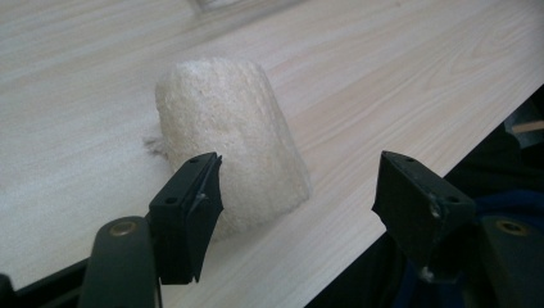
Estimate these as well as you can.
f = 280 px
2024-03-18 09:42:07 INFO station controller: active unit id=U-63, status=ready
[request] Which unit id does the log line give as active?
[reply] U-63
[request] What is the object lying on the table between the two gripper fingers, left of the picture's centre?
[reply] A cream loofah sponge
[request] Guess how far the spot at [312, 177] is from the lens.
[reply] Around 198 millimetres.
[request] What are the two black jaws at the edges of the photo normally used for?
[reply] Gripping and picking things up
[request] Give me the range from the camera to the sponge near [231, 137].
[reply] Around 120 millimetres.
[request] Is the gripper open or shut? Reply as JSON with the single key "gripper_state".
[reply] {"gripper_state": "open"}
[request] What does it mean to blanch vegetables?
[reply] Boil briefly, then cool in ice water
